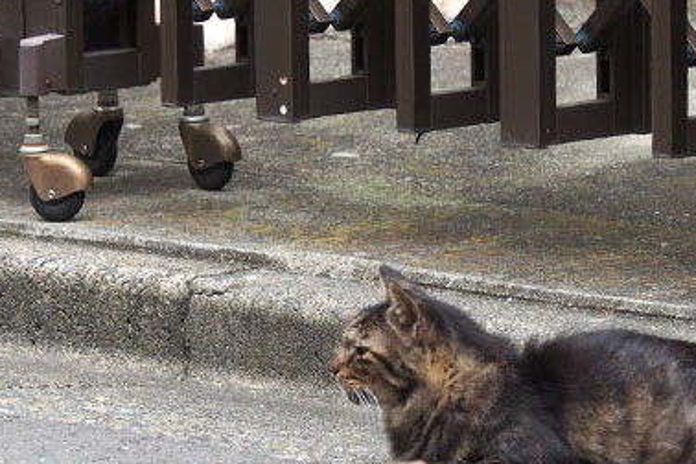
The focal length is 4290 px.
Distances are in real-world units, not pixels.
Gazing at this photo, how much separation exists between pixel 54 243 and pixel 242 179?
7.57 feet

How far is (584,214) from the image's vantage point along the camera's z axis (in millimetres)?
13392

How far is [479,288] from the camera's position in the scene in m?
11.1

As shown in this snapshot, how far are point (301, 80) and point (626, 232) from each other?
3.67ft

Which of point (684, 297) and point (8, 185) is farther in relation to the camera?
point (8, 185)

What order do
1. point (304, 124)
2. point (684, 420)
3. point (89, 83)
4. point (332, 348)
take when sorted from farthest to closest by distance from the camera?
point (304, 124) > point (89, 83) > point (332, 348) > point (684, 420)

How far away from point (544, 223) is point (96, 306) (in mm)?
1927

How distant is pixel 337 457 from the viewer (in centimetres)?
966

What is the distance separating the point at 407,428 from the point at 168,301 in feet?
7.38

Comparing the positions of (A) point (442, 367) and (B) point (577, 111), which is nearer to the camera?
(A) point (442, 367)

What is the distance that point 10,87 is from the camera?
13.2 metres

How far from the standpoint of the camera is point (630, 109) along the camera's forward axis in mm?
12547

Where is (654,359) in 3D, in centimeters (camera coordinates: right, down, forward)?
(66, 27, 920)

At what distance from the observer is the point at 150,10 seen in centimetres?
1364

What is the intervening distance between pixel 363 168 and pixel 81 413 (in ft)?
15.6

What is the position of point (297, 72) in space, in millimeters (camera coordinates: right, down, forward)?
(-146, -458, 12346)

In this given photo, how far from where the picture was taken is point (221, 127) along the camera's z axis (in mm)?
14114

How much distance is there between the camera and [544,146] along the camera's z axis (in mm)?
11605

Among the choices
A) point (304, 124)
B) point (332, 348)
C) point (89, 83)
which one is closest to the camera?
point (332, 348)

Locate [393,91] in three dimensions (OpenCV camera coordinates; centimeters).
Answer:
(14, -44, 1328)

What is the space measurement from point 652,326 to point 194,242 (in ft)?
7.16

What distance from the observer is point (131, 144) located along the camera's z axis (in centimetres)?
1600
